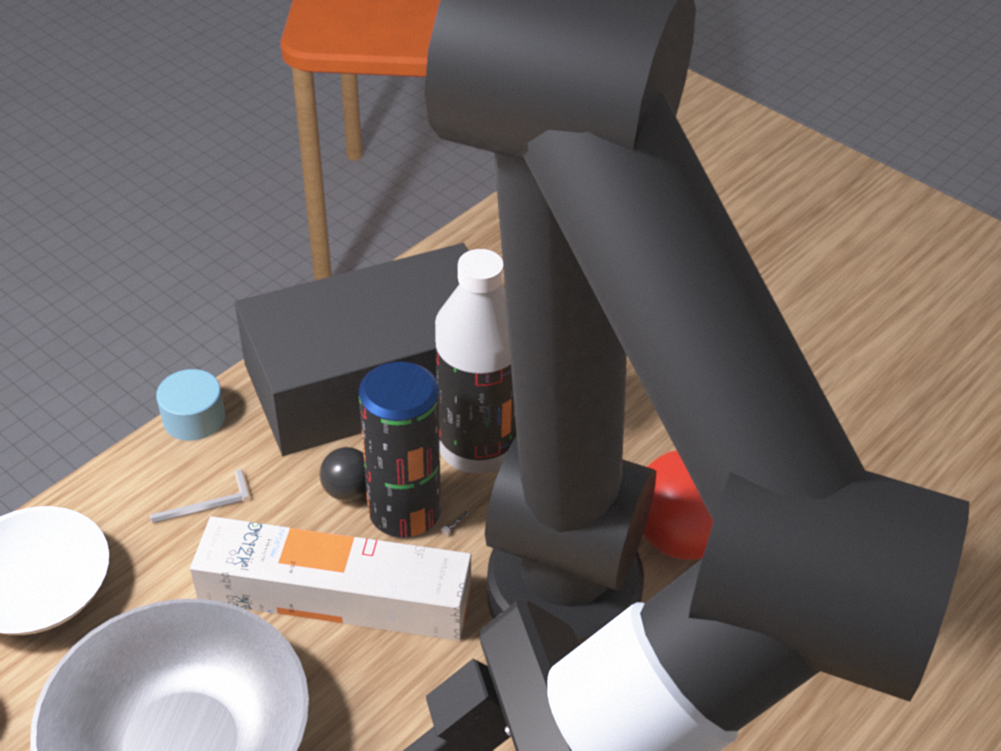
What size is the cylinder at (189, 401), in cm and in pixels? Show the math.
Physical size ≈ 5.5 cm
Endpoints: (184, 370), (197, 439)
Size in pixels = √((197 - 184)² + (439 - 370)²) = 70 px
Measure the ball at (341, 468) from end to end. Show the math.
Physical size ≈ 3.8 cm
Endpoints: (340, 448), (344, 500)
Size in pixels = √((344 - 340)² + (500 - 448)²) = 52 px
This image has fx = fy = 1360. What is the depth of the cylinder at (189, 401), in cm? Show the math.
Depth = focal length × physical size / size in pixels = 1360 × 5.5 / 70 = 106.9 cm
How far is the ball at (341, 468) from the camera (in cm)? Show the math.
Depth = focal length × physical size / size in pixels = 1360 × 3.8 / 52 = 99.4 cm
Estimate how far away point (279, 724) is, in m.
0.856
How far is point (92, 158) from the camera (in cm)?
238.7
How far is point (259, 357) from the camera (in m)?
1.007
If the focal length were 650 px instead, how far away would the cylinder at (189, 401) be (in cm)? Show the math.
Depth = focal length × physical size / size in pixels = 650 × 5.5 / 70 = 51.1 cm
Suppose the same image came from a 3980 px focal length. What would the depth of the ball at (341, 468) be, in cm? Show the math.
Depth = focal length × physical size / size in pixels = 3980 × 3.8 / 52 = 290.8 cm
